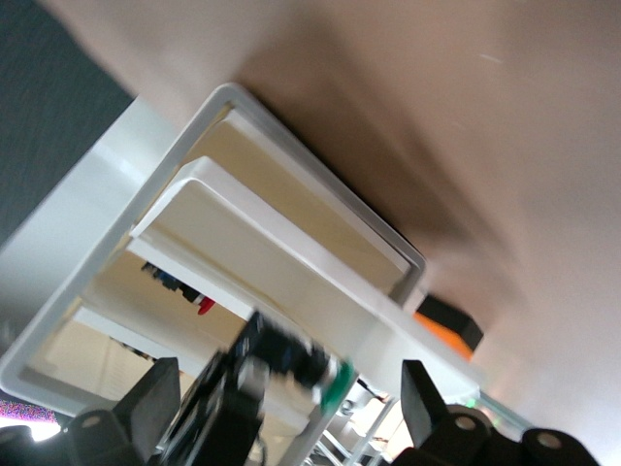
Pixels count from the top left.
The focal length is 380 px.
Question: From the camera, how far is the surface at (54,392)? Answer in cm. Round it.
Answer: 30

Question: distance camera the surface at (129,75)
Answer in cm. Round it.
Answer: 57

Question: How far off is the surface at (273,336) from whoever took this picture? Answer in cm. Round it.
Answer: 27

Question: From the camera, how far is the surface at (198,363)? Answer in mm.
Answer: 334

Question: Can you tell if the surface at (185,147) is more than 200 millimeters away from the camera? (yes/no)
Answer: yes

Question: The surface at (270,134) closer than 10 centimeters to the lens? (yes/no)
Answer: no

